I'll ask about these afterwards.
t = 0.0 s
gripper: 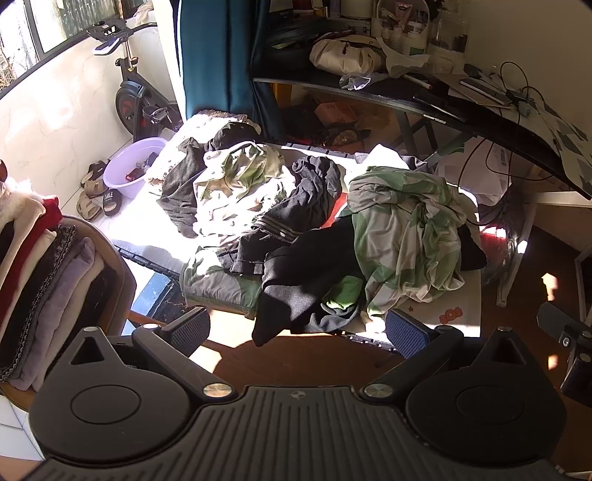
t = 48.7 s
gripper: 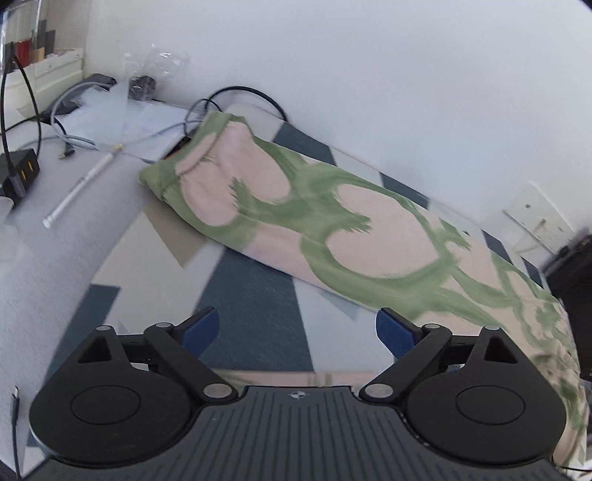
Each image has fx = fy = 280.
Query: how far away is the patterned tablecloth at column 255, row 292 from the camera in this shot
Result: 23.1 cm
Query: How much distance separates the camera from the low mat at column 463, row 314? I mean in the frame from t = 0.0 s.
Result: 52.3 cm
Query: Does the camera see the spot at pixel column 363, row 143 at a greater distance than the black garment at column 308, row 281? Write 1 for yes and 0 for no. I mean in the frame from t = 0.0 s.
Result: 1
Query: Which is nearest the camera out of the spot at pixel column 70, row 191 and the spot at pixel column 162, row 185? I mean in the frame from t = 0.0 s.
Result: the spot at pixel column 162, row 185
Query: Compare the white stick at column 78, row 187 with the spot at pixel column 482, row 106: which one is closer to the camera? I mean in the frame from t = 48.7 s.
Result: the white stick at column 78, row 187
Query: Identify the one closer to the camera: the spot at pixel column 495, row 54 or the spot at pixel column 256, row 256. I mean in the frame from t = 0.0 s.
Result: the spot at pixel column 256, row 256
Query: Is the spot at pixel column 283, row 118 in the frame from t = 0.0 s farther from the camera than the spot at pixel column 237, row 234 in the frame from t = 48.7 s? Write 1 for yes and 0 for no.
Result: 1
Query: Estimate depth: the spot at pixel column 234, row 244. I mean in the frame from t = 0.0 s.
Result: 62.3 cm
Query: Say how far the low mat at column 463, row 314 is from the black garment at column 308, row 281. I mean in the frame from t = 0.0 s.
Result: 36.1 cm
